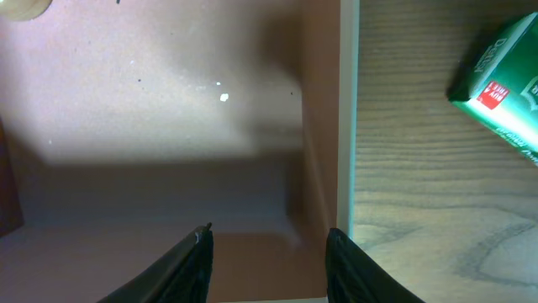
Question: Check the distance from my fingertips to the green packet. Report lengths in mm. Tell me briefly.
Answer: 147mm away.

